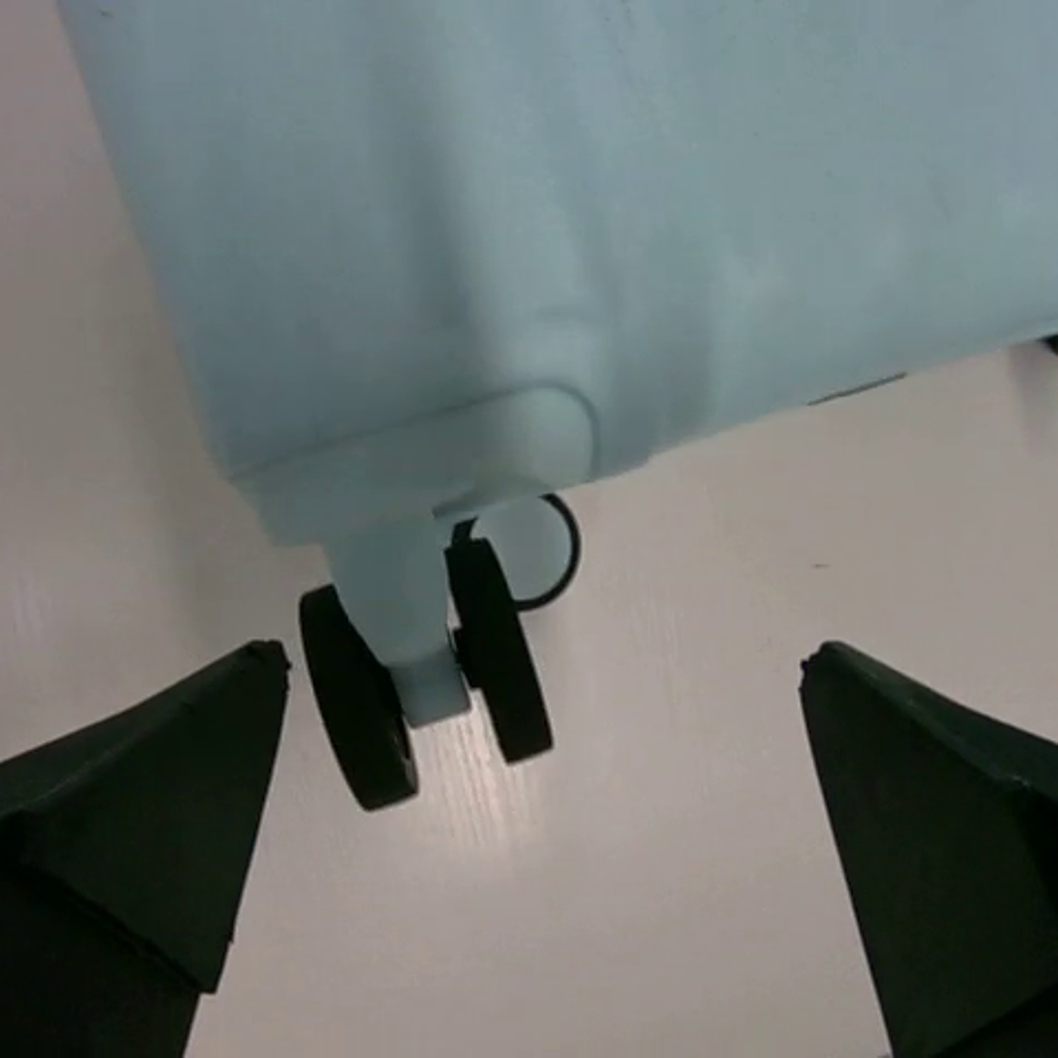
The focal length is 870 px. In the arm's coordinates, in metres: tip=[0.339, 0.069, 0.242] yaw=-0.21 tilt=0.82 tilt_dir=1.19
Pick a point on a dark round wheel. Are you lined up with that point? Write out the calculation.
Dark round wheel: at (353, 688)
Where the gripper would land if lowered vertically: (509, 629)
Error right in the image ≈ -0.032 m
Error up in the image ≈ -0.011 m
Image right, in the arm's axes = (cos(yaw), sin(yaw)) = (cos(-0.21), sin(-0.21)) = (0.978, -0.208)
Image up, in the arm's axes = (-sin(yaw), cos(yaw)) = (0.208, 0.978)
Move = error right × image right + error up × image up = -0.032 × (0.978, -0.208) + (-0.011) × (0.208, 0.978) = (-0.034, -0.004) m
New position = tip + move = (0.339, 0.069) + (-0.034, -0.004) = (0.305, 0.065) m
Length of the move = √((-0.034)² + (-0.004)²) = 0.034 m
Lined up (within 0.02 m)? 0.034 ≥ 0.02, so no
